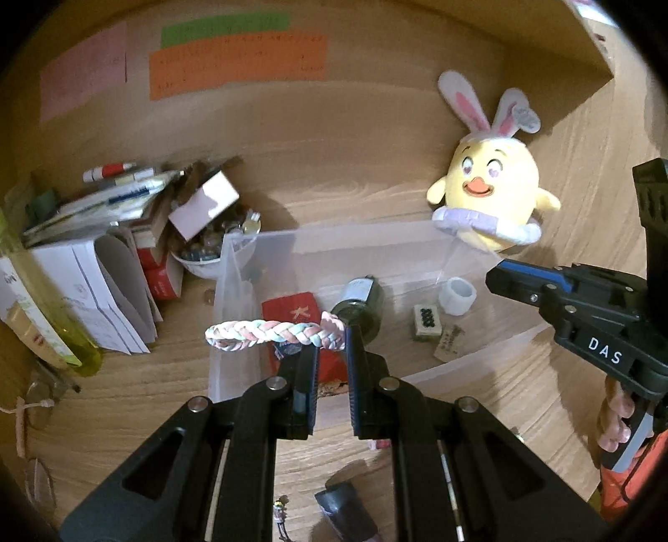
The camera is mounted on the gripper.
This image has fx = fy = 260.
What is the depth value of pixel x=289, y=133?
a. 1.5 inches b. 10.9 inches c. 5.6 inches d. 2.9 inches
b
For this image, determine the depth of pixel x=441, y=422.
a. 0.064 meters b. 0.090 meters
a
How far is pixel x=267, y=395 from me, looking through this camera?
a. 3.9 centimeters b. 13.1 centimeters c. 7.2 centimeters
c
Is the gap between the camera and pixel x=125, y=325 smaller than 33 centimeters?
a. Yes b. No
a
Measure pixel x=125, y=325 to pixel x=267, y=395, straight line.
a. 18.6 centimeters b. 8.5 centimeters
a
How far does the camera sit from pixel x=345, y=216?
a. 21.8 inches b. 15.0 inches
b
